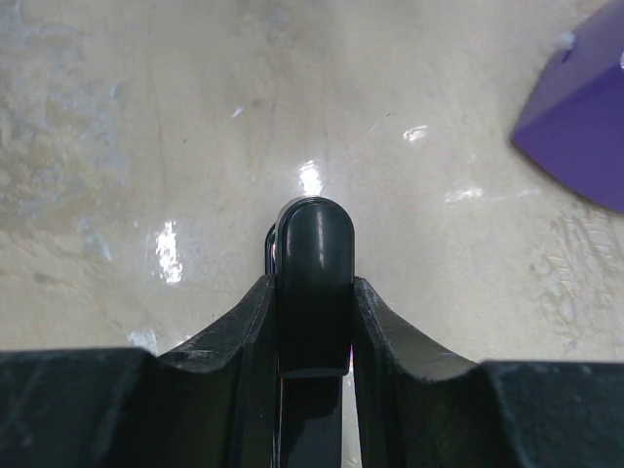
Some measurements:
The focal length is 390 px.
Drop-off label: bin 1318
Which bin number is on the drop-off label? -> Bin 1318
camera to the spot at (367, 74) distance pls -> about 23.1 centimetres
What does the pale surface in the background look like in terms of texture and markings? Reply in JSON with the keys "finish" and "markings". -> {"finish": "glossy", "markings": "worn, blotchy patches and scuffs"}
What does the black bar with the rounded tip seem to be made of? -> It seems to be made of smooth, shiny plastic.
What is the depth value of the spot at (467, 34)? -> about 24.4 centimetres
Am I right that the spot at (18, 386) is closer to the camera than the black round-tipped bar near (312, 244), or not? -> yes
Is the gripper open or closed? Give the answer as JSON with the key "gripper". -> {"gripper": "closed"}
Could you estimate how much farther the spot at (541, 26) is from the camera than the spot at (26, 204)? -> about 5.7 centimetres
